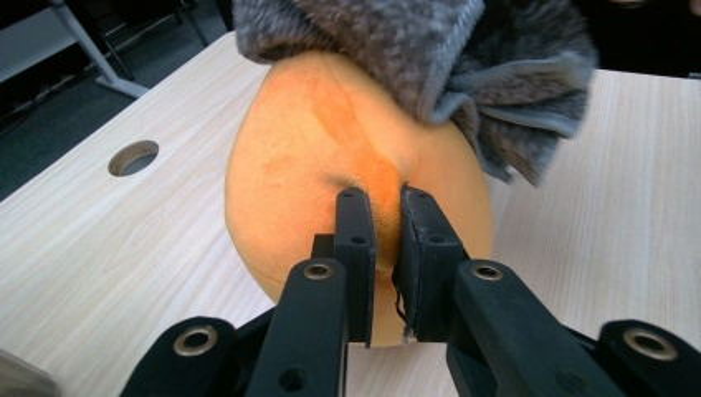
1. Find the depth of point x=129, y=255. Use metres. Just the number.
0.266
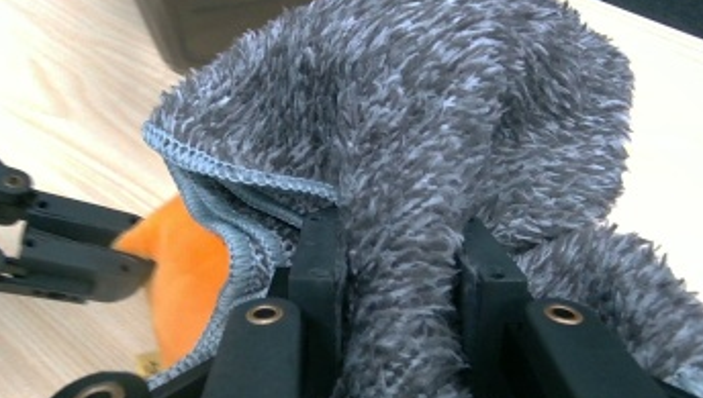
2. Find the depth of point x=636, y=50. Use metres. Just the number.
0.357
